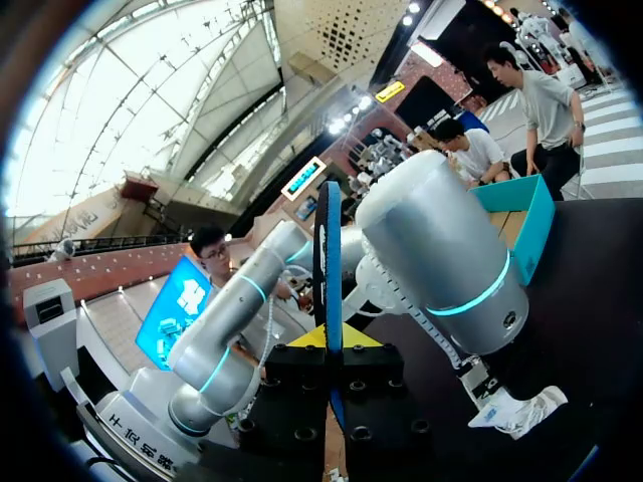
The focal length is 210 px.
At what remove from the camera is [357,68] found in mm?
4674

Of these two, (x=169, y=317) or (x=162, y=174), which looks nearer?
(x=169, y=317)

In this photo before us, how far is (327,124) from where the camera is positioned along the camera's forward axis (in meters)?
6.209

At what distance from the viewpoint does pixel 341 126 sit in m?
6.119

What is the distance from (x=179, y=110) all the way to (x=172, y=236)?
349.2cm

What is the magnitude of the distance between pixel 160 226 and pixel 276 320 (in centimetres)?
593.4

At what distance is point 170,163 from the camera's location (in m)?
3.933

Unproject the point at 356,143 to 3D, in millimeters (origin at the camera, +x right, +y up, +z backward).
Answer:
(656, 3318, -6155)

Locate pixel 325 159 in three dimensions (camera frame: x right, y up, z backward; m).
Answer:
(-0.355, 2.961, -6.692)

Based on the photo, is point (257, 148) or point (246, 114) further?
point (257, 148)

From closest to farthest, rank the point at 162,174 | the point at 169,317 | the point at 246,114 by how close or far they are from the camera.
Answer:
the point at 169,317 < the point at 162,174 < the point at 246,114

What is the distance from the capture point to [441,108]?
466.9 centimetres

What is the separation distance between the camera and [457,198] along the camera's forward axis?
0.125 metres

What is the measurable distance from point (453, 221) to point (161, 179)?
615.5cm

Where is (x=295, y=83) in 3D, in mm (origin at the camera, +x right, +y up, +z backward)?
(-1237, 5090, -5067)

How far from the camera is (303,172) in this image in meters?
6.941

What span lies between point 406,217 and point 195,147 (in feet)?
20.651

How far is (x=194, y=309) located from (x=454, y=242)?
5.269 ft

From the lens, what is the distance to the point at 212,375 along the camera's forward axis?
0.273m

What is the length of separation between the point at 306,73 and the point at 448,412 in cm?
705.5

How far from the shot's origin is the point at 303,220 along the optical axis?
7.241 m

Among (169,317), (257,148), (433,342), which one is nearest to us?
(433,342)

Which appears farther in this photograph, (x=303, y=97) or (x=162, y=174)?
(x=303, y=97)
